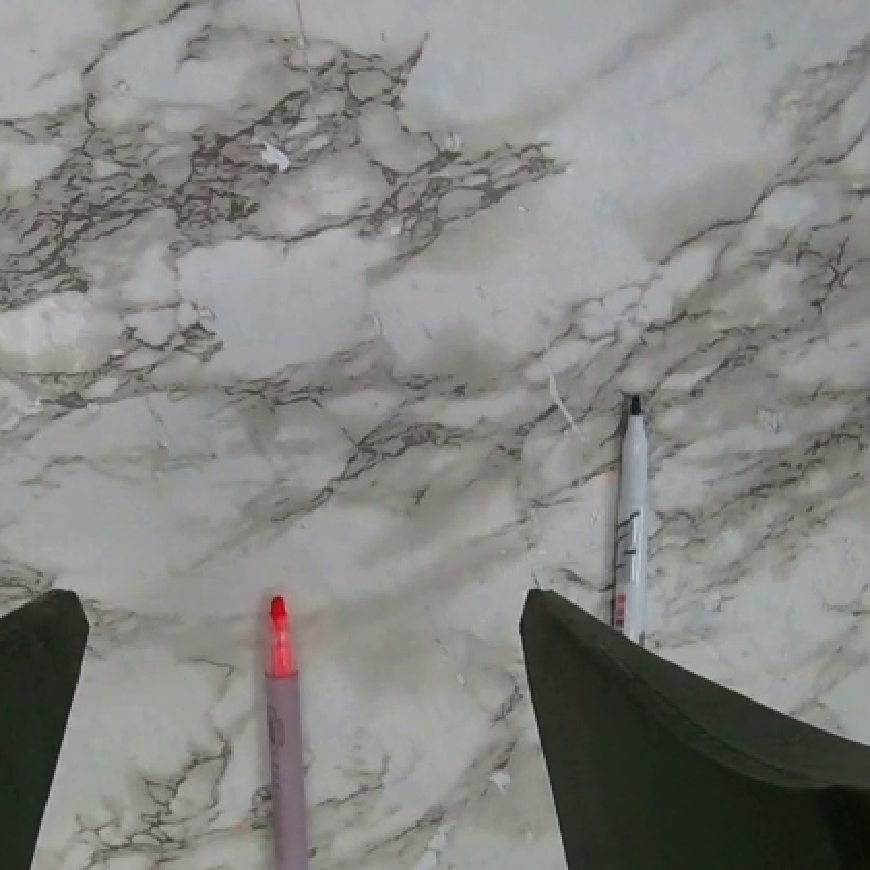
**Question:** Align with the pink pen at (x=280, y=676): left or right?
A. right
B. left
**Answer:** B

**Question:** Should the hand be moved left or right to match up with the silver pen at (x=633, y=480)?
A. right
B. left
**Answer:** A

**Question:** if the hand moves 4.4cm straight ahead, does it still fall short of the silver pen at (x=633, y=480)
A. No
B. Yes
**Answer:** B

